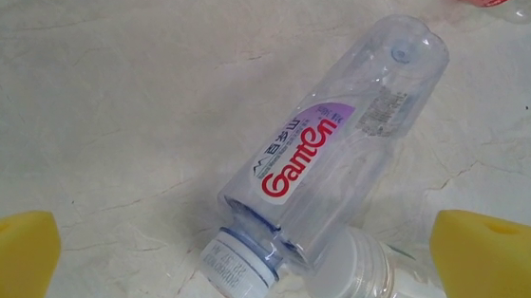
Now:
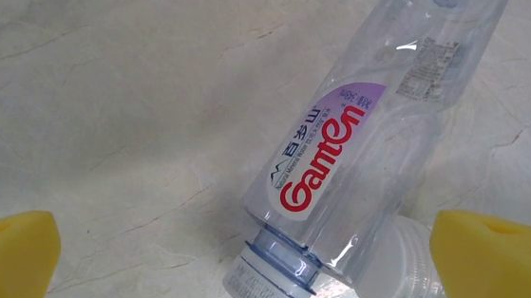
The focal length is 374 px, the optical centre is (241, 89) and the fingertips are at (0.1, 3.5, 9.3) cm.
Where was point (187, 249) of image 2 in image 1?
[161, 234]
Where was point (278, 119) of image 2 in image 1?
[256, 131]
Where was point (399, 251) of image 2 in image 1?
[351, 255]
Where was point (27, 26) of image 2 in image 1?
[54, 6]
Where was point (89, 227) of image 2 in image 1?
[74, 198]
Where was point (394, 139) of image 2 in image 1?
[355, 157]
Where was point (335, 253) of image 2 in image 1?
[304, 239]
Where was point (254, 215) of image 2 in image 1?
[234, 201]
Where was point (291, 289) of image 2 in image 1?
[261, 269]
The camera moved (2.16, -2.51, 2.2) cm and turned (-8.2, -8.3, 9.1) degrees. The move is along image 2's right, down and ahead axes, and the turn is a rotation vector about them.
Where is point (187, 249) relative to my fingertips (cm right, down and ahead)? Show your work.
In image 1: (161, 234)
Lens distortion: small
Corrected for the turn = (161, 234) rotated by (8.2, 8.3, -9.1) degrees = (237, 180)
Disparity in y = 180 - 249 = -69 px
Pixels from centre = 180 - 89 = 91 px
Depth = (focal length · move down - pixels from centre · move ahead) / disparity = (374 · (-2.51) - 91 · 2.2) / (-69) = (-938.74 - 200.2) / (-69) = -1138.94 / (-69) = 16.5 cm
Right of the camera = (x - centre x) · depth / focal length = (187 - 241) · 16.5 / 374 = -2.4 cm
Down from the camera = (y - centre y) · depth / focal length = (249 - 89) · 16.5 / 374 = 7.1 cm
From the fingertips = (right, down, depth) - fingertips = (-2.4, 7.1, 16.5) - (0.1, 3.5, 9.3) = (-2.5, 3.6, 7.2) cm
If I closed now, would that point be between the fingertips? no
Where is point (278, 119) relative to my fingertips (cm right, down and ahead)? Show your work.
In image 1: (256, 131)
Lens distortion: small
Corrected for the turn = (256, 131) rotated by (8.2, 8.3, -9.1) degrees = (313, 70)
Disparity in y = 70 - 119 = -49 px
Pixels from centre = 70 - 89 = -19 px
Depth = (focal length · move down - pixels from centre · move ahead) / disparity = (374 · (-2.51) - (-19) · 2.2) / (-49) = (-938.74 - (-41.8)) / (-49) = -896.94 / (-49) = 18.3 cm
Right of the camera = (x - centre x) · depth / focal length = (278 - 241) · 18.3 / 374 = 1.8 cm
Down from the camera = (y - centre y) · depth / focal length = (119 - 89) · 18.3 / 374 = 1.5 cm
From the fingertips = (right, down, depth) - fingertips = (1.8, 1.5, 18.3) - (0.1, 3.5, 9.3) = (1.7, -2.0, 9.0) cm
If I closed now, would that point be between the fingertips? no
